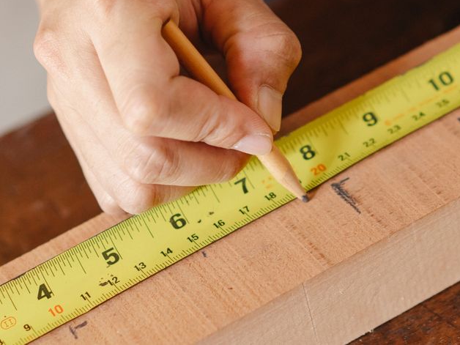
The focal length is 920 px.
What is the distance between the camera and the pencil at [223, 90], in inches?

Depth: 12.0 in.

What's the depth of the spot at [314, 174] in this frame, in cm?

That's 32.3 cm.

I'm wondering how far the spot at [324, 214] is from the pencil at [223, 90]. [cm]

They're about 5.5 cm apart.

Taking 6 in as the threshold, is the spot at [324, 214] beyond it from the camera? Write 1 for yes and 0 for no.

1

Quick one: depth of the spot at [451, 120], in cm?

I'd estimate 33.4 cm.

